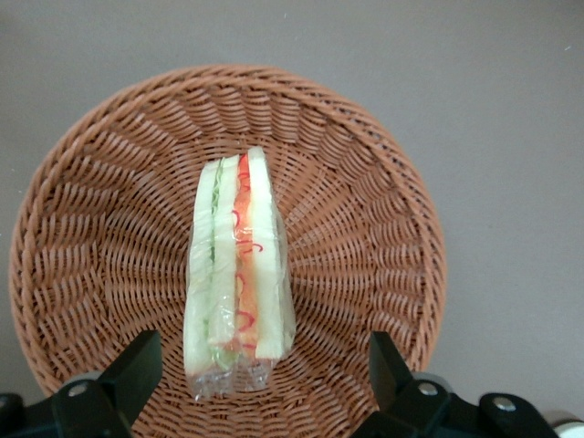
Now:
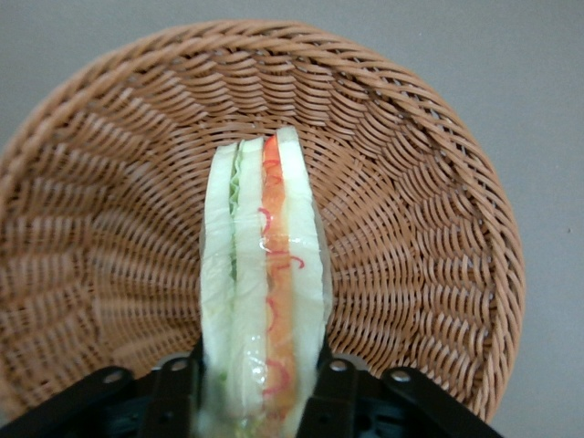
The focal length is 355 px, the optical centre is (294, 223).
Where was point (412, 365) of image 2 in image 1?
[367, 335]
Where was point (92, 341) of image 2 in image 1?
[103, 319]
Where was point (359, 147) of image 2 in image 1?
[322, 159]
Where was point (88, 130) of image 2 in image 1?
[108, 145]
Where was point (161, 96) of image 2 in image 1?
[166, 119]
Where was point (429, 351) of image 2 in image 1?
[380, 323]
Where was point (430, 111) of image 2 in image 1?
[372, 133]
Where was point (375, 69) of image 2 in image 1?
[330, 102]
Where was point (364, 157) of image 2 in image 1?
[326, 167]
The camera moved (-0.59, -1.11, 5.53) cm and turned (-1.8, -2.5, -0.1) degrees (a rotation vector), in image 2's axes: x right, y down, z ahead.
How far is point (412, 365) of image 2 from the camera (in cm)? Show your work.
In image 1: (367, 335)
Lens distortion: small
With the camera's turn undone = (367, 335) rotated by (1.8, 2.5, 0.1) degrees = (382, 324)
Parallax in y = 324 - 365 = -41 px
Pixels from centre = 324 - 223 = 101 px
Depth = (focal length × move down - pixels from centre × move ahead) / parallax = (355 × (-1.11) - 101 × 5.53) / (-41) = (-394.05 - 558.53) / (-41) = -952.58 / (-41) = 23.2 cm
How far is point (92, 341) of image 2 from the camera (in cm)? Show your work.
In image 1: (103, 319)
Lens distortion: small
With the camera's turn undone = (103, 319) rotated by (1.8, 2.5, 0.1) degrees = (124, 305)
Parallax in y = 305 - 341 = -36 px
Pixels from centre = 305 - 223 = 82 px
Depth = (focal length × move down - pixels from centre × move ahead) / parallax = (355 × (-1.11) - 82 × 5.53) / (-36) = (-394.05 - 453.46) / (-36) = -847.51 / (-36) = 23.5 cm
